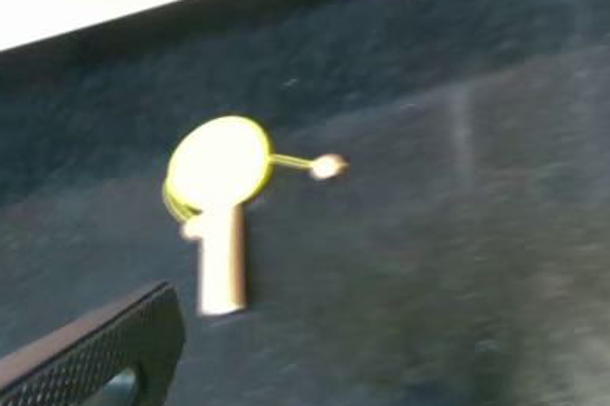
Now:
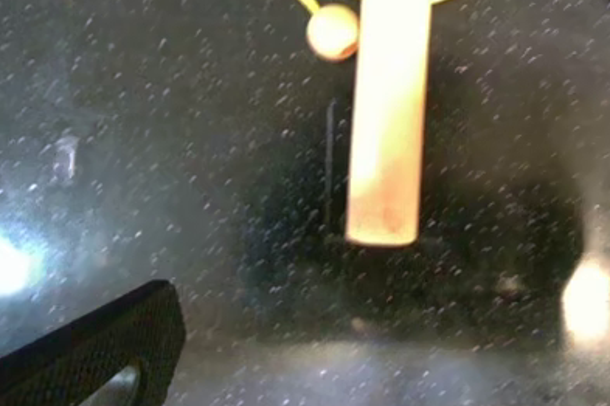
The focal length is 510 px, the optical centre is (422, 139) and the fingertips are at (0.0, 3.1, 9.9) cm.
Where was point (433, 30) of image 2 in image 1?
[244, 215]
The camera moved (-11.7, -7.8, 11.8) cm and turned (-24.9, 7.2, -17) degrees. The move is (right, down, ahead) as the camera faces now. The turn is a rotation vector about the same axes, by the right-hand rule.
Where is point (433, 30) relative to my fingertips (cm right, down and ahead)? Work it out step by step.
Match in image 1: (244, 215)
Lens distortion: small
With the camera's turn undone = (244, 215) rotated by (24.9, -7.2, 17) degrees = (175, -84)
Disparity in x = 175 − 433 = -258 px
Pixels from centre = 175 − 422 = -247 px
Depth = (focal length × move right − pixels from centre × move ahead) / disparity = (510 × (-11.7) − (-247) × 11.8) / (-258) = (-5967 − (-2914.6)) / (-258) = -3052.4 / (-258) = 11.8 cm
Right of the camera = (x − centre x) × depth / focal length = (433 − 422) × 11.8 / 510 = 0.3 cm
Down from the camera = (y − centre y) × depth / focal length = (30 − 139) × 11.8 / 510 = -2.5 cm
Offset = (right, down, depth) − fingertips = (0.3, -2.5, 11.8) − (0.0, 3.1, 9.9) = (0.3, -5.6, 1.9) cm
Is that point where the fingertips would close? no
